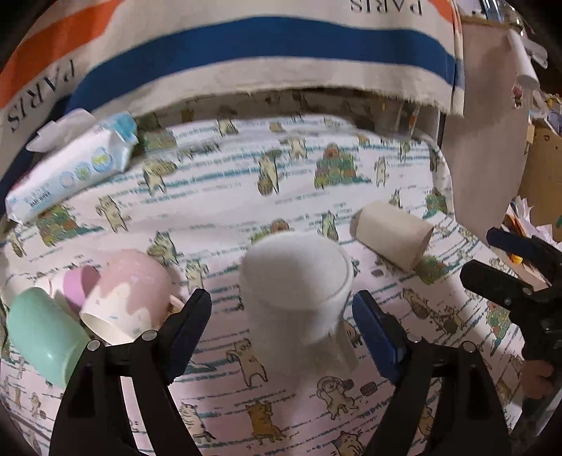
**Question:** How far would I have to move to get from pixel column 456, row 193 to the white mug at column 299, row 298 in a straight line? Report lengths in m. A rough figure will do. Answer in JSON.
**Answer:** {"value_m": 0.47}

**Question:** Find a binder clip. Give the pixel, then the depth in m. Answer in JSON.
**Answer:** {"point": null, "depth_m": null}

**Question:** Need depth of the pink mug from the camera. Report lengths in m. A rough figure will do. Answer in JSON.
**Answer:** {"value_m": 0.15}

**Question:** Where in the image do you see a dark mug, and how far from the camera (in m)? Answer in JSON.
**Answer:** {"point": null, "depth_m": null}

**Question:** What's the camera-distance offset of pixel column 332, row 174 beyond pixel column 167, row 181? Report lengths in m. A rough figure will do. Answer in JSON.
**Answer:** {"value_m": 0.08}

